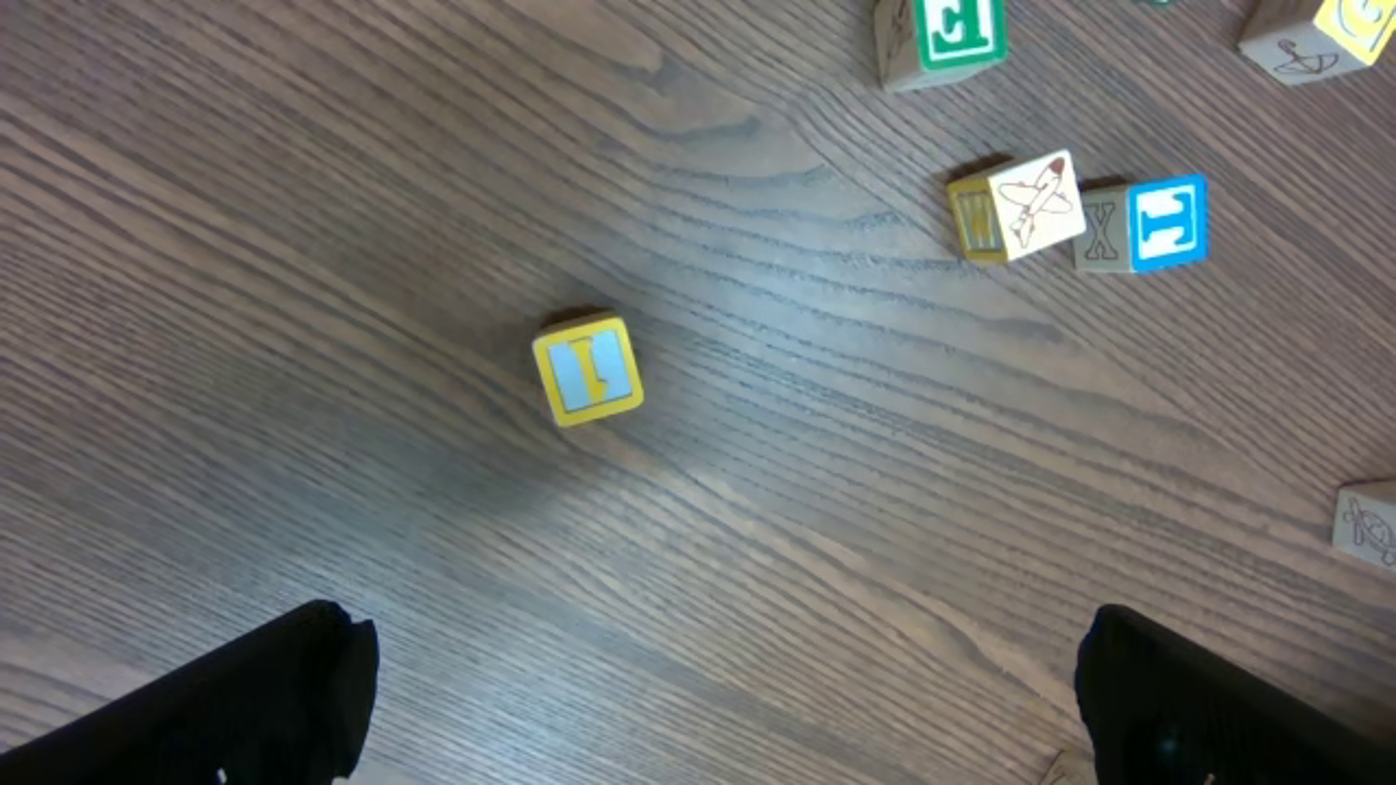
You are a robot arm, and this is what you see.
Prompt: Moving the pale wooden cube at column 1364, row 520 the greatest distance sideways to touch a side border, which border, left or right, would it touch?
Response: left

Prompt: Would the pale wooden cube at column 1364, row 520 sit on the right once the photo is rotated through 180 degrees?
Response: no

